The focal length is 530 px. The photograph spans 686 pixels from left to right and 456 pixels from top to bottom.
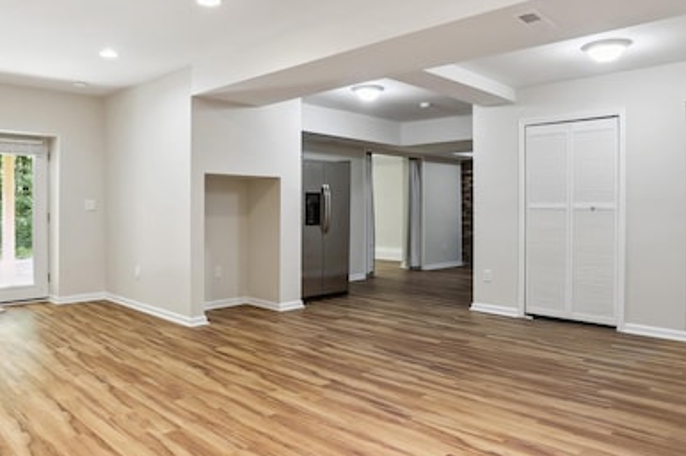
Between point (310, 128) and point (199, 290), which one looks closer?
point (199, 290)

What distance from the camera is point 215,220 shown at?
6.40 metres

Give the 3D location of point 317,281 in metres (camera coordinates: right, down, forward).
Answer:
(-0.37, 0.72, 7.19)

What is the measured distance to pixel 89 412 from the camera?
10.1 feet

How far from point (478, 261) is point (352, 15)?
3.70 metres

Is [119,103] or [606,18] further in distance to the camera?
[119,103]

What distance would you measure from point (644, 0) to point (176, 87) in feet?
13.8

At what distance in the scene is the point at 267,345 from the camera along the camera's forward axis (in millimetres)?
4754

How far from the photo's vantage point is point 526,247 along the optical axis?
6108mm

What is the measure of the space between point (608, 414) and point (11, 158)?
6.61 meters

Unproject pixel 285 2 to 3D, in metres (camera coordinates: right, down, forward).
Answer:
(-0.41, -1.58, 3.69)

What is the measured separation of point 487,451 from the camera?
9.06ft

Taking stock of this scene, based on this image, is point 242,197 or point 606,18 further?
point 242,197

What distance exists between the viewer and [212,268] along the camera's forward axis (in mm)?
6399

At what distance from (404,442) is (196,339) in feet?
8.71

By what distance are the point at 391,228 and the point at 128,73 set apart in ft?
25.5

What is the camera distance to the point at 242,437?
283 centimetres

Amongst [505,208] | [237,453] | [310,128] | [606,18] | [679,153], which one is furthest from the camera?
[310,128]

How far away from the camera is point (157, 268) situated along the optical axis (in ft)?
19.2

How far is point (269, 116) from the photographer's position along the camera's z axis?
614cm

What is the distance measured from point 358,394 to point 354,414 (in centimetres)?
33

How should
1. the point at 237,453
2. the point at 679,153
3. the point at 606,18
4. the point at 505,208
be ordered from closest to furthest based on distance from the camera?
the point at 237,453 < the point at 606,18 < the point at 679,153 < the point at 505,208

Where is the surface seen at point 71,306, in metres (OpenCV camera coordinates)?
(-3.32, 0.96, 6.28)
